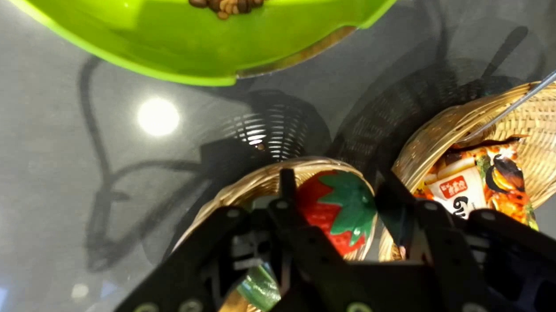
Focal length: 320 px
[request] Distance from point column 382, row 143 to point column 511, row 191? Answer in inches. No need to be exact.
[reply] I'd say 5 inches.
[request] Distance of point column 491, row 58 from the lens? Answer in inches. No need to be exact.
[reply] It's roughly 12 inches from the lens.
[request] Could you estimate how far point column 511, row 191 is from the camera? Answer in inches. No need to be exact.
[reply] Maybe 12 inches.
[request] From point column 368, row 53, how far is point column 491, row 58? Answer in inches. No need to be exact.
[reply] Around 5 inches, point to point.
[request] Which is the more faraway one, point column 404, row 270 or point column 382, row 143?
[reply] Point column 382, row 143, by depth.
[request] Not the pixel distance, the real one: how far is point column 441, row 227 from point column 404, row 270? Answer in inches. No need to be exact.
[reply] Straight line: 1 inch.
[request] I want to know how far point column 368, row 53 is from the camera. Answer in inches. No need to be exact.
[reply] Approximately 10 inches.
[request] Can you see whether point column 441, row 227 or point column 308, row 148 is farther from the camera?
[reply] Point column 308, row 148 is the more distant one.
